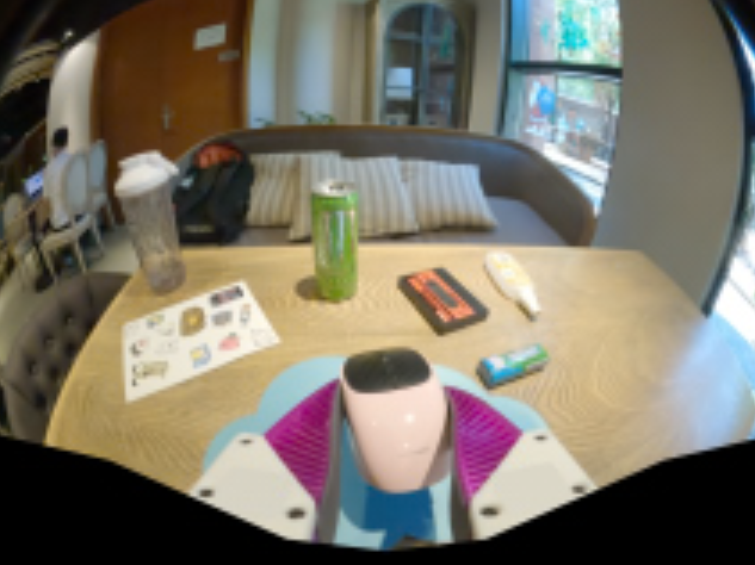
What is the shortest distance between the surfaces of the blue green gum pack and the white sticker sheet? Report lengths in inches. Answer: 9
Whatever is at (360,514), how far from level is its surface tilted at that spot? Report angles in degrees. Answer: 2
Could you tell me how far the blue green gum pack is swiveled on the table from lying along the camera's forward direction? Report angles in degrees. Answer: 75
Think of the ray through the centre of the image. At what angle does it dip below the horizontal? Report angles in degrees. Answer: 35
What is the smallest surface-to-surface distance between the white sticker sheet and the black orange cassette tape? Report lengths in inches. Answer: 7
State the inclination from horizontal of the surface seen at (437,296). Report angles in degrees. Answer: 1
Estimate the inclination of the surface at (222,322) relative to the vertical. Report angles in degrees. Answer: 90
